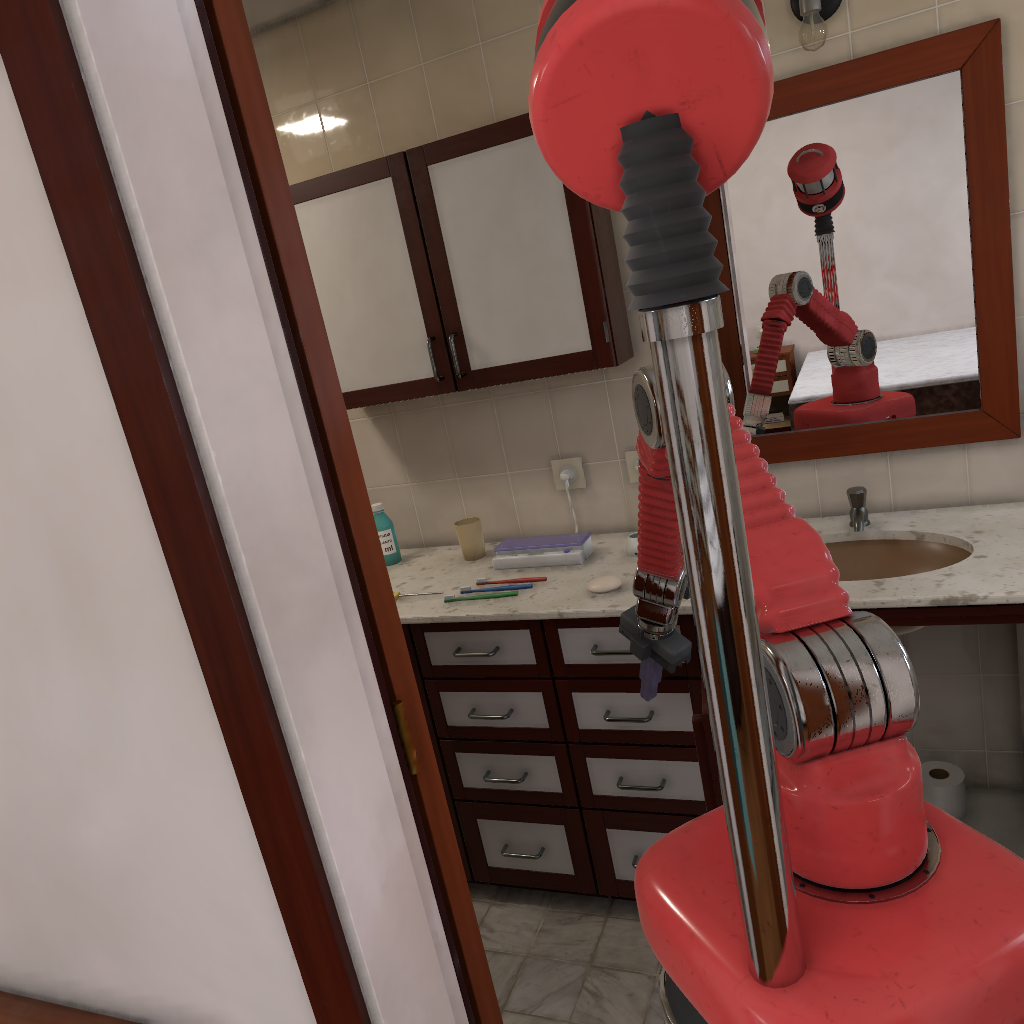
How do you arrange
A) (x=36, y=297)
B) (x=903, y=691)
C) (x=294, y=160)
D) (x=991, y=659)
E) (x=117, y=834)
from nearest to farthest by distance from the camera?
(x=36, y=297)
(x=903, y=691)
(x=117, y=834)
(x=991, y=659)
(x=294, y=160)

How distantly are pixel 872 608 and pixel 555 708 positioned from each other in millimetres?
697

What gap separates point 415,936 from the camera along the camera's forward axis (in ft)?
2.660

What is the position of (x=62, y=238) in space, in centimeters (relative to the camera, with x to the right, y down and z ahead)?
(-31.9, -19.4, 59.2)

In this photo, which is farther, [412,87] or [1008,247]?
[412,87]

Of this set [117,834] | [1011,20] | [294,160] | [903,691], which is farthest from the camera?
[294,160]

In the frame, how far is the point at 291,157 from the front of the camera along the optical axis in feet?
7.138

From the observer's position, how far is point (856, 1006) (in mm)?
686

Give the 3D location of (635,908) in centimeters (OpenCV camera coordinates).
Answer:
(29.3, 94.1, 198.0)

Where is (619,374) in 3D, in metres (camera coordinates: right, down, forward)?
(0.262, -0.335, 2.033)

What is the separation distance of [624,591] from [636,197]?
4.154ft

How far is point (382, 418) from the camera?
232.0 centimetres

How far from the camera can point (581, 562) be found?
1973 millimetres

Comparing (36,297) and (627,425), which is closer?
(36,297)

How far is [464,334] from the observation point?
1.970 meters

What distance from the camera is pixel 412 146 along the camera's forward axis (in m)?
2.047

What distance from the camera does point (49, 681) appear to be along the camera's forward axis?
2.550ft

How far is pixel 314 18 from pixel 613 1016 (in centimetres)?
236.5

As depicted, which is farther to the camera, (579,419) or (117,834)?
(579,419)

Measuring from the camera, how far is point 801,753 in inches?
30.33

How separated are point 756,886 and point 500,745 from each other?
1277mm

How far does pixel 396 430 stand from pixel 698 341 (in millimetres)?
1799

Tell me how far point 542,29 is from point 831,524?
1.552 m
